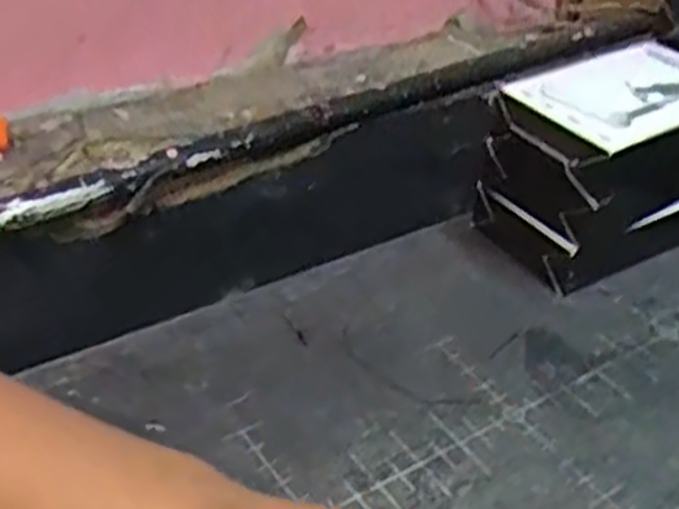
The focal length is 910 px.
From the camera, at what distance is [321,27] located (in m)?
0.879

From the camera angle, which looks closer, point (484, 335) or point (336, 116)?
point (484, 335)

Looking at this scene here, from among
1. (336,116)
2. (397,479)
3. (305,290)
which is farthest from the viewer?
(336,116)

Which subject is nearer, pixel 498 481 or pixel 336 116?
pixel 498 481

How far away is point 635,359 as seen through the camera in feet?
1.329

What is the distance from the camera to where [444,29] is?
3.135 ft

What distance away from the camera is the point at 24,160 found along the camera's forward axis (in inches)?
28.79

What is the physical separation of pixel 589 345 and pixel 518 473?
0.088m

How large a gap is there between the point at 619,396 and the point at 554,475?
6.1 cm

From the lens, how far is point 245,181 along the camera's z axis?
782 millimetres

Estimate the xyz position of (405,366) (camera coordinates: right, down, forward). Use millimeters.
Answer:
(29, 49, 393)

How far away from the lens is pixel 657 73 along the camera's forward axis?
0.454 metres

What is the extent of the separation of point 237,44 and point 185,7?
0.066m

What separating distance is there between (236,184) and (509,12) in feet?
1.300

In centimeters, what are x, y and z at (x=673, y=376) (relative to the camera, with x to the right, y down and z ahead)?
(14.9, 5.4, 39.9)

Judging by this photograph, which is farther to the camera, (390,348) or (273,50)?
(273,50)

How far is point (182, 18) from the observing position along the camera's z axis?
31.80 inches

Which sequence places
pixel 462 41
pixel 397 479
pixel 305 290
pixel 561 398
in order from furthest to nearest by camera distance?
pixel 462 41
pixel 305 290
pixel 561 398
pixel 397 479

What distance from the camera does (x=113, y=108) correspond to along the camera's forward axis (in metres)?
0.804

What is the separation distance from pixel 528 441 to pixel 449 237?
0.136 meters

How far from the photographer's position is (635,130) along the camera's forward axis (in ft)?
1.329

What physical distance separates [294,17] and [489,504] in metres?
0.619

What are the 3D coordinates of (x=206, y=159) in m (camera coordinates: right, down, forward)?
(-0.108, -0.077, 0.739)
